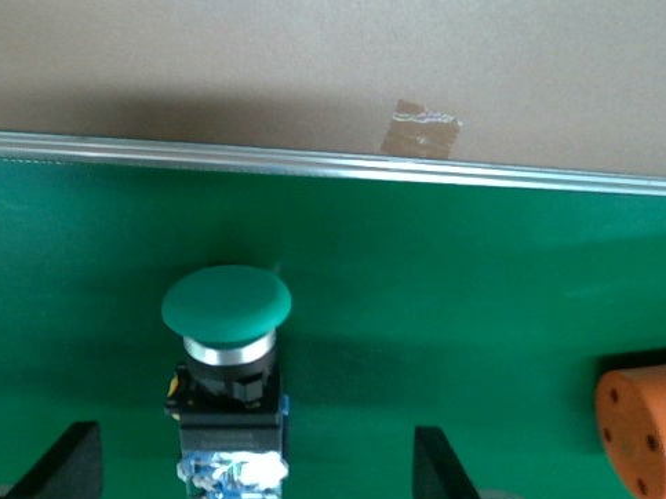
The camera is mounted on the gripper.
please estimate depth for the green-capped button near (x=226, y=301)
Measure in mm.
=> I'd say 164 mm.
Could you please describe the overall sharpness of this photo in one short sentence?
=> The photo is slightly soft and grainy, but the main objects are still clear.
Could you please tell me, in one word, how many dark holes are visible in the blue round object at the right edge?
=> Orange
Am I right that the point at (x=368, y=134) is closer to the camera than the point at (x=646, y=429), or not?
=> No.
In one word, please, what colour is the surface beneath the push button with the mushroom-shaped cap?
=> Green
Work out how far the point at (x=451, y=204) is from the camera's viewpoint. Measure in mm.
=> Approximately 170 mm.
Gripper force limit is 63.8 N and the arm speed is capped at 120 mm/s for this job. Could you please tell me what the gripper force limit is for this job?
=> It is 63.8 N.
In terms of depth, which comes first from the camera: the point at (x=270, y=456) or the point at (x=548, y=22)?
=> It's the point at (x=270, y=456).
